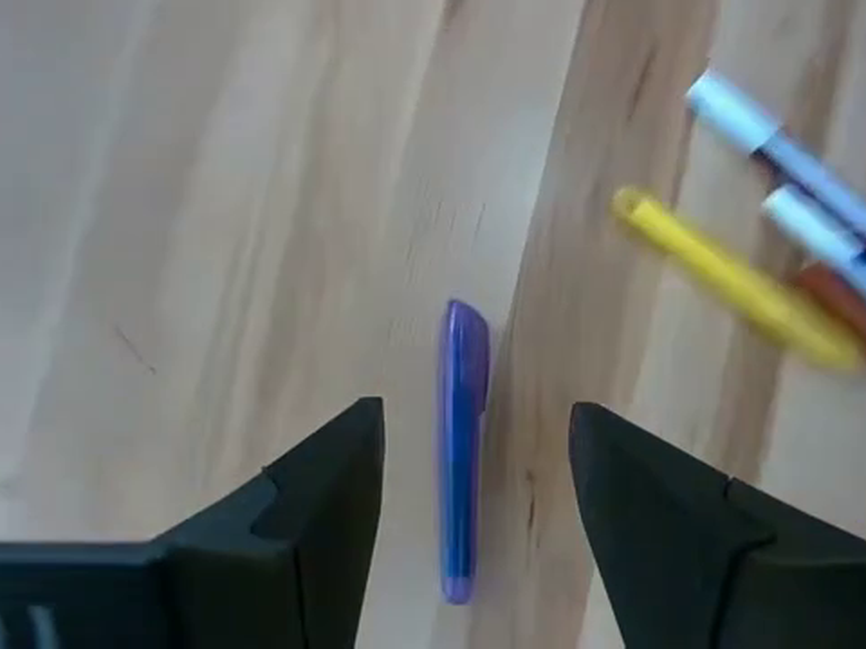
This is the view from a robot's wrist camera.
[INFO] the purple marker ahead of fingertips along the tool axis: 52 mm
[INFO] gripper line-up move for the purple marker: left by 1 mm / down by 30 mm
